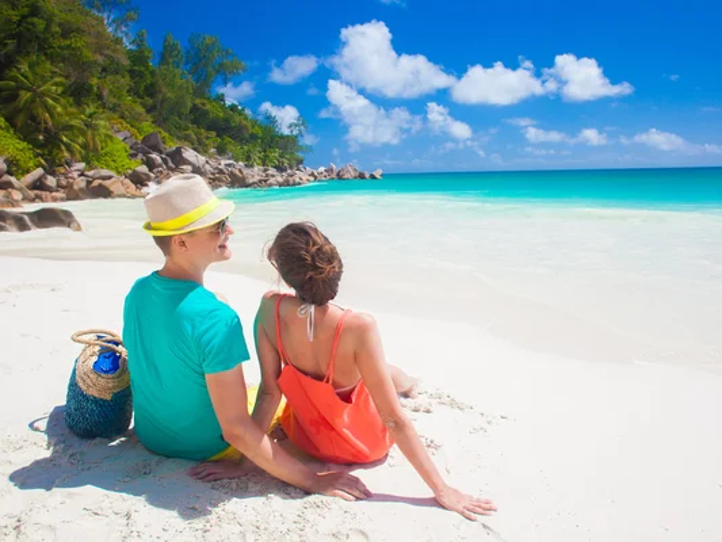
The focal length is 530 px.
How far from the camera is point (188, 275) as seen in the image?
1968 mm

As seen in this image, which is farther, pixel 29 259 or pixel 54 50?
pixel 54 50

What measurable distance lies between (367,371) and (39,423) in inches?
68.7

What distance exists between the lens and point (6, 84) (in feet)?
72.1

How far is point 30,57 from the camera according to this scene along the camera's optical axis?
2310 centimetres

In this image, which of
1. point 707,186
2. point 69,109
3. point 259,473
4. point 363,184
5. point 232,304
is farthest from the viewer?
point 363,184

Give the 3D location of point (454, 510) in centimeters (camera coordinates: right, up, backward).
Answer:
(36, -91, -202)

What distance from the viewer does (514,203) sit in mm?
21892

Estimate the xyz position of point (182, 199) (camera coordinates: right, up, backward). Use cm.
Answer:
(-64, 25, -187)

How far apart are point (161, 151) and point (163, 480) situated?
34.9 metres

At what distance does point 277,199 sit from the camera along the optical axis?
84.6ft

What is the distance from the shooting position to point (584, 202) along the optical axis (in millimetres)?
22131

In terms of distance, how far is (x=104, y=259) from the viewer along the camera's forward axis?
7.23m

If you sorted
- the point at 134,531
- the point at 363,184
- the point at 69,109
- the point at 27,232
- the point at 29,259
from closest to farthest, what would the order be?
the point at 134,531, the point at 29,259, the point at 27,232, the point at 69,109, the point at 363,184

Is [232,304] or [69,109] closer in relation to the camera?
[232,304]

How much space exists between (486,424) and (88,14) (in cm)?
3349

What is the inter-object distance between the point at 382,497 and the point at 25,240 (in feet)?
28.7

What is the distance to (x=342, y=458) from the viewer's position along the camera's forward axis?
234 cm

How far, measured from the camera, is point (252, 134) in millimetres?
56870

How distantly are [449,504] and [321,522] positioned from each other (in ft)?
1.62

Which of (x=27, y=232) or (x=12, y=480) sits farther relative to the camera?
(x=27, y=232)

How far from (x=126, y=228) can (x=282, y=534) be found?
10757 mm

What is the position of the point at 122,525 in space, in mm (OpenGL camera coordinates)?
(-834, -888, -1827)
